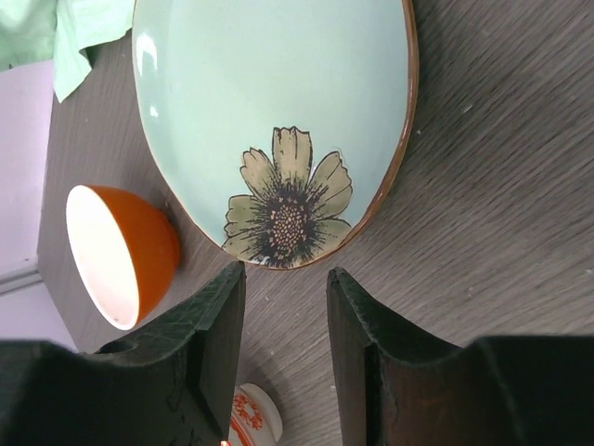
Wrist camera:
Find which of the spot at pixel x=352, y=231 and the spot at pixel x=79, y=257 lies farther from the camera.
Answer: The spot at pixel x=79, y=257.
Distance of the spot at pixel x=129, y=347 from the lens?
Answer: 74 mm.
distance from camera to the spot at pixel x=77, y=194?
Answer: 305 mm.
Need the closer of the spot at pixel x=464, y=251 and the spot at pixel x=122, y=345 to the camera.
Answer: The spot at pixel x=122, y=345.
